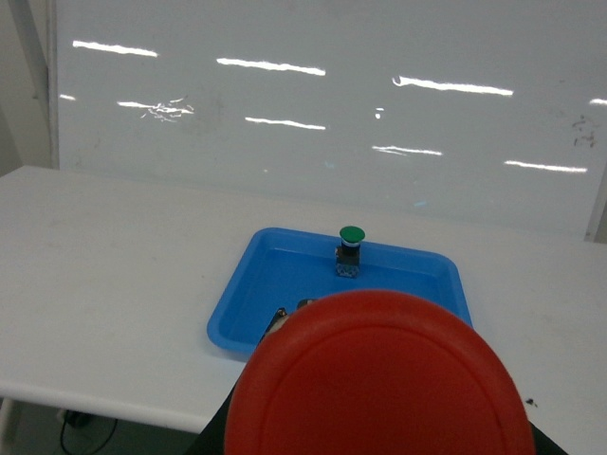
What depth would a depth sensor at the camera report for the surface at x=209, y=36, in cm? Spell it out. -> Seventy-six centimetres
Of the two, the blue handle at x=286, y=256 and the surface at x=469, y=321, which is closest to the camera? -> Not in frame
which is nearer, the surface at x=120, y=133 or the surface at x=157, y=336 -> The surface at x=157, y=336
